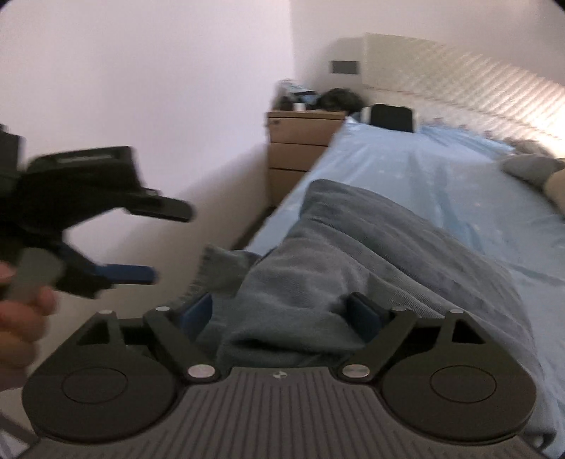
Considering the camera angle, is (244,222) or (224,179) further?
(244,222)

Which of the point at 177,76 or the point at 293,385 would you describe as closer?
the point at 293,385

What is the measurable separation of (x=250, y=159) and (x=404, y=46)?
101.4 centimetres

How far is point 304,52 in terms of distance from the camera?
1.28 m

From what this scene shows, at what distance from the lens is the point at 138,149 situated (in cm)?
65.5

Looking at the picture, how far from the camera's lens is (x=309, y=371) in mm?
60

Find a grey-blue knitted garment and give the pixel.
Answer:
[353,254]

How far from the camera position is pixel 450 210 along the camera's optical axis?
471mm

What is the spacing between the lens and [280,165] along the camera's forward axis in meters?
1.33

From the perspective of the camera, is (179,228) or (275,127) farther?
(275,127)

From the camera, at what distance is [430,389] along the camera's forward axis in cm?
4.7

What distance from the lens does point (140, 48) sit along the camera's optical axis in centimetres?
52.0

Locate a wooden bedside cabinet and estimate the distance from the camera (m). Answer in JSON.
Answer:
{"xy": [297, 148], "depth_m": 1.250}

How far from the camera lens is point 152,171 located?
72.9 cm

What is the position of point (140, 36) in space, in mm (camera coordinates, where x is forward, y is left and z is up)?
(500, 388, 556)

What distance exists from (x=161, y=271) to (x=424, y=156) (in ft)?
3.23

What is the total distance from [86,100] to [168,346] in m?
0.68

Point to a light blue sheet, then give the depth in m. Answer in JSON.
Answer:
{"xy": [441, 184], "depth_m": 0.573}

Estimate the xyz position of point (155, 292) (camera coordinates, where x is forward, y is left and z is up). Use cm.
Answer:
(85.7, 44.3, -20.8)

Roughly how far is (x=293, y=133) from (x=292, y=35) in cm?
70.0
